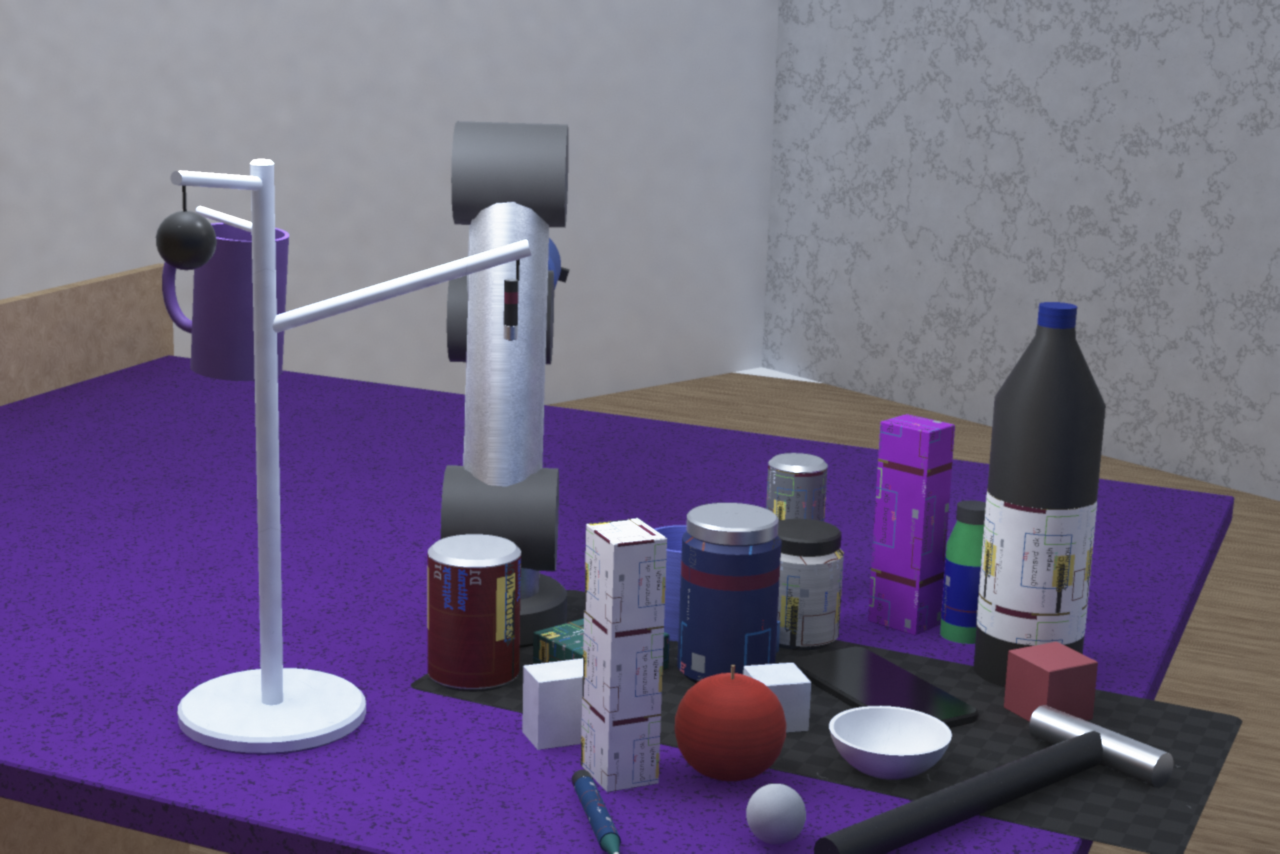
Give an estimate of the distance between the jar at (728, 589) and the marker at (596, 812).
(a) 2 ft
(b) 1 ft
b
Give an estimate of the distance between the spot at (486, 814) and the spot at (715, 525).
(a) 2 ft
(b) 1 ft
b
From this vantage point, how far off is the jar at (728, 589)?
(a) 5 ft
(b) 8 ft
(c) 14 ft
a
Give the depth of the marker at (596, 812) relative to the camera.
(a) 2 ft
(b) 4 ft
b
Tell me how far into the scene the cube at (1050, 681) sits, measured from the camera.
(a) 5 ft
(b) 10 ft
a
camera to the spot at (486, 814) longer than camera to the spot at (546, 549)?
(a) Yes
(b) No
b
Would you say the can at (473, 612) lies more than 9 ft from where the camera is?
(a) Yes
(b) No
b
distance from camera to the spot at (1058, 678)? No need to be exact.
5 ft
